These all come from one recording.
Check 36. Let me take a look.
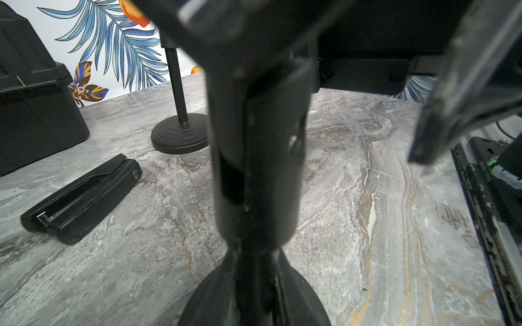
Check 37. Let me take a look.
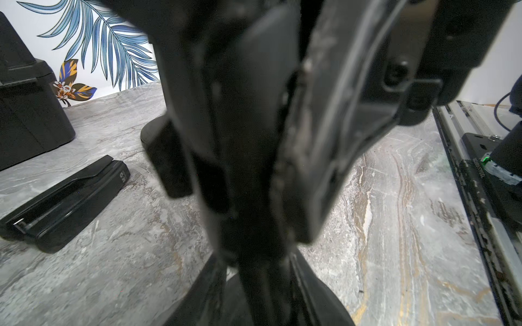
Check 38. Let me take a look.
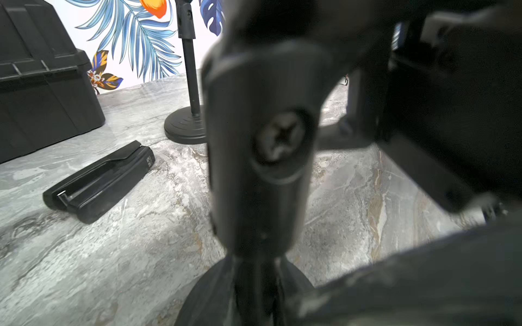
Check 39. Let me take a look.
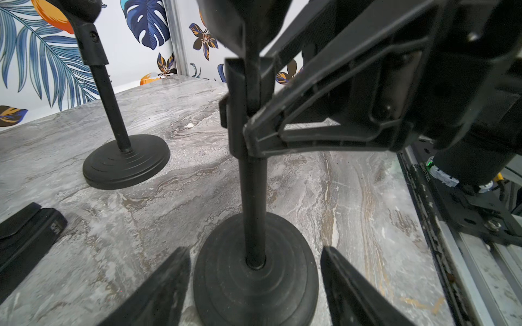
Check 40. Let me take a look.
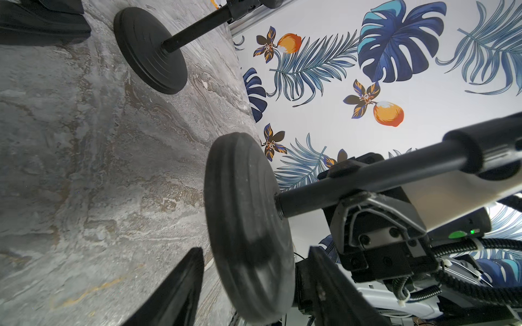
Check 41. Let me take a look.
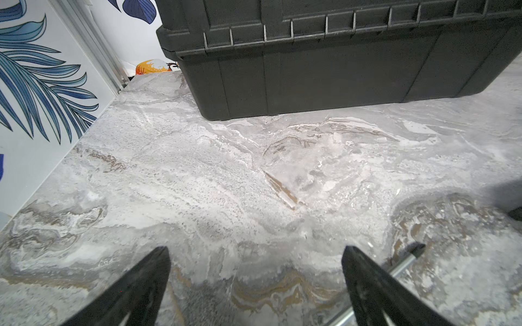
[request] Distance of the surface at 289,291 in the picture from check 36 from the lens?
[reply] 65 mm
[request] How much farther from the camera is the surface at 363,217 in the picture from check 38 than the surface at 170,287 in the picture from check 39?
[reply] 127 mm
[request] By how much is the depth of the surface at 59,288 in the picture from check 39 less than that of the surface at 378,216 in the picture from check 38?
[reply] 50 mm
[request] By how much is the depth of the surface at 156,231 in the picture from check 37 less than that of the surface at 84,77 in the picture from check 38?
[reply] 99 mm
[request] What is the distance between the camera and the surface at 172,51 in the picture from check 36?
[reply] 268 mm
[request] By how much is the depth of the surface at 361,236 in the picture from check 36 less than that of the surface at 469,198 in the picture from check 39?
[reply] 45 mm
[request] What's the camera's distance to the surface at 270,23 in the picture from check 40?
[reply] 700 mm
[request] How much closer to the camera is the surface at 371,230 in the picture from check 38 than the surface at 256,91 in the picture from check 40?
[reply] 533 mm
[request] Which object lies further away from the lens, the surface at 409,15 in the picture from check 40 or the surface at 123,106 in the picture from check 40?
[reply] The surface at 409,15 in the picture from check 40
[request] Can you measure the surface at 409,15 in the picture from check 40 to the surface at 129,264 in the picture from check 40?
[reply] 859 mm
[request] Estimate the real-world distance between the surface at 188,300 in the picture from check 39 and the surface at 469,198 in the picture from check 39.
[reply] 343 mm
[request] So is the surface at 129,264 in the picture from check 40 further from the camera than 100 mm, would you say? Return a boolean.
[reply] True
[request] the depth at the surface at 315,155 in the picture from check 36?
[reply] 293 mm
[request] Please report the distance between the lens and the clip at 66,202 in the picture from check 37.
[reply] 177 mm
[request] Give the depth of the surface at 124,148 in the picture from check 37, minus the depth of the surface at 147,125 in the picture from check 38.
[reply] -49 mm
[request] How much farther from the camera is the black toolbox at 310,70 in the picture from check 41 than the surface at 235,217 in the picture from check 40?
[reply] 120 mm
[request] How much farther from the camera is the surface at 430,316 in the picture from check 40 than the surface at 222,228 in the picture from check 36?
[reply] 303 mm
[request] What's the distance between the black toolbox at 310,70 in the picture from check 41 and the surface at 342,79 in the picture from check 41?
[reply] 42 mm
